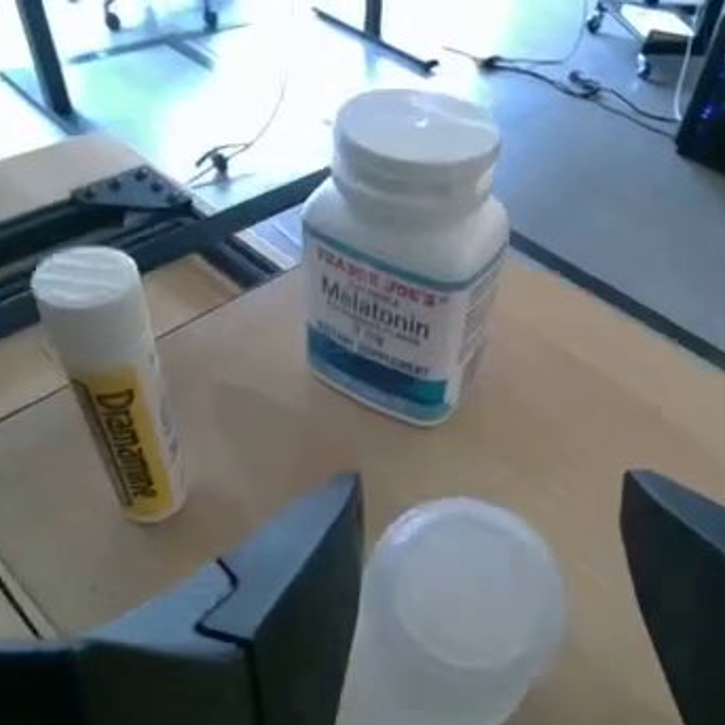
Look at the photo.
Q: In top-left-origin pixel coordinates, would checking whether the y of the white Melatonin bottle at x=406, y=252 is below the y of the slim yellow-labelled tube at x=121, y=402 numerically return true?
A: yes
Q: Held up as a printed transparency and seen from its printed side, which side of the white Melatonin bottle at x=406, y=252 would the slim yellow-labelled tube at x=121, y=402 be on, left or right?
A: left
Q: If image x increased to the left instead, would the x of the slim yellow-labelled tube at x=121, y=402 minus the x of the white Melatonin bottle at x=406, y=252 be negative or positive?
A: positive
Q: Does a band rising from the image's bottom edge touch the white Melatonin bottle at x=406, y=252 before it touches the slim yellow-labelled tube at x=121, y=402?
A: no
